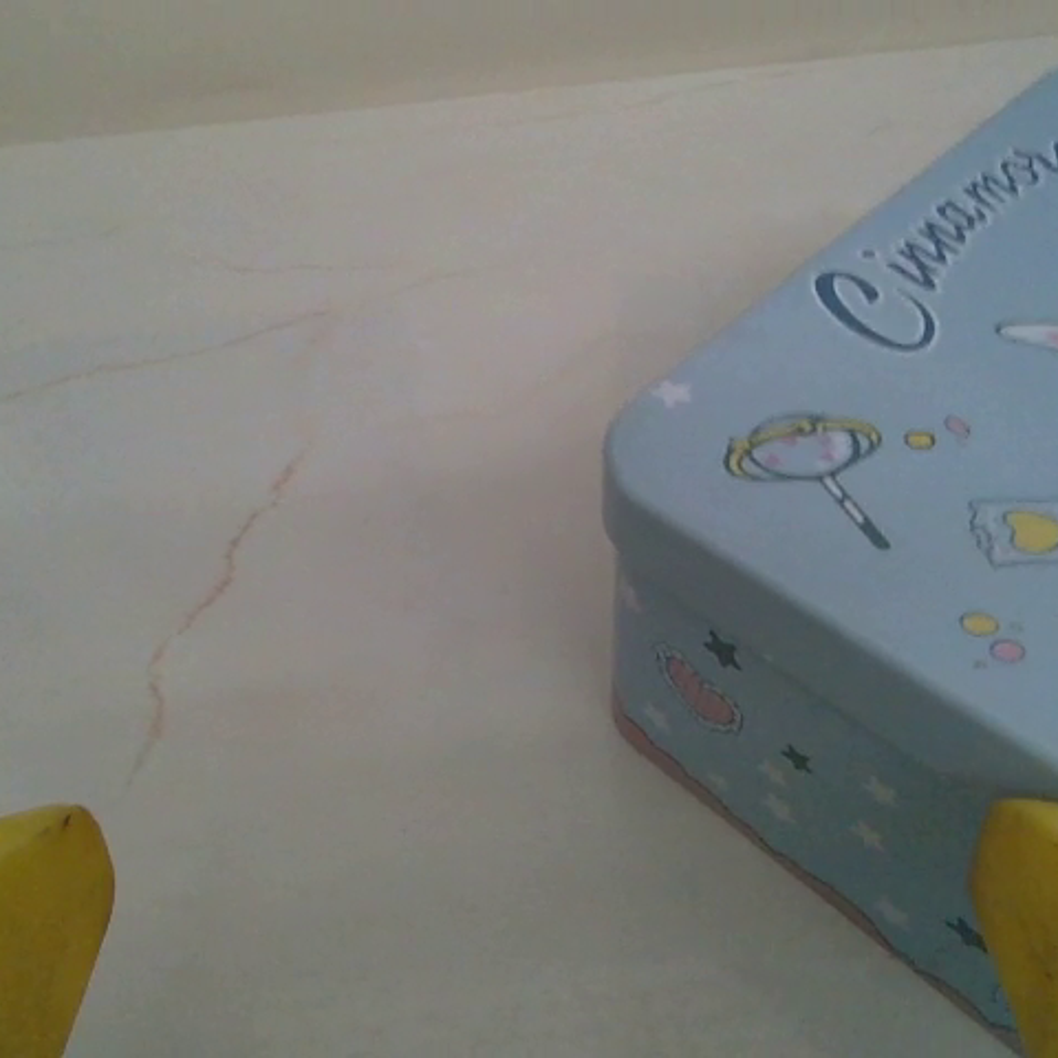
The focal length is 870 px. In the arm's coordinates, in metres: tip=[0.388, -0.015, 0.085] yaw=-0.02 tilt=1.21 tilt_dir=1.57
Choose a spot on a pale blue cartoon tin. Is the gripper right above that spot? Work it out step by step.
Pale blue cartoon tin: at (915, 512)
Spot straight below the gripper: (566, 1016)
Offset right in the image ≈ 0.051 m
Offset up in the image ≈ 0.042 m
Image right, in the arm's axes = (cos(yaw), sin(yaw)) = (cos(-0.02), sin(-0.02)) = (1.000, -0.020)
Image up, in the arm's axes = (-sin(yaw), cos(yaw)) = (0.020, 1.000)
Move = offset right × image right + offset up × image up = 0.051 × (1.000, -0.020) + 0.042 × (0.020, 1.000) = (0.052, 0.041) m
Goal = tip + move = (0.388, -0.015) + (0.052, 0.041) = (0.440, 0.026) m
Distance to move = √(0.052² + 0.041²) = 0.066 m
Lined up (within 0.02 m)? 0.066 ≥ 0.02, so no
